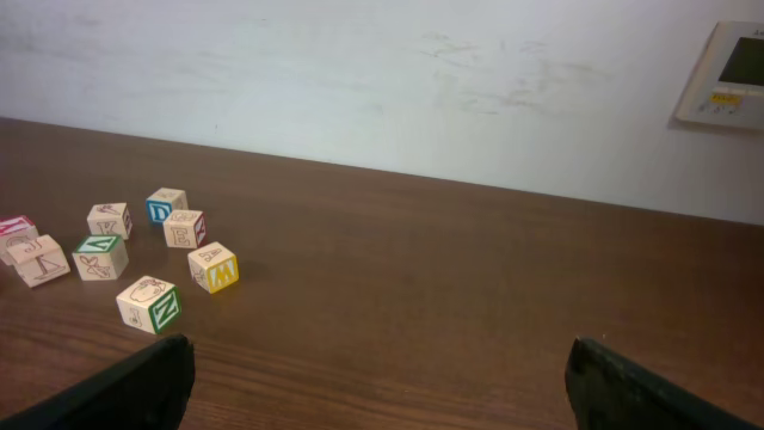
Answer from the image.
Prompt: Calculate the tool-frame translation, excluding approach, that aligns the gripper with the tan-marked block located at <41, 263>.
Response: 298 millimeters to the left and 109 millimeters down

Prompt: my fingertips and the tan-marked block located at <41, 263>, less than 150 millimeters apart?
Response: Nope

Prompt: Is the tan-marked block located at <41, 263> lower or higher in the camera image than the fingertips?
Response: Higher

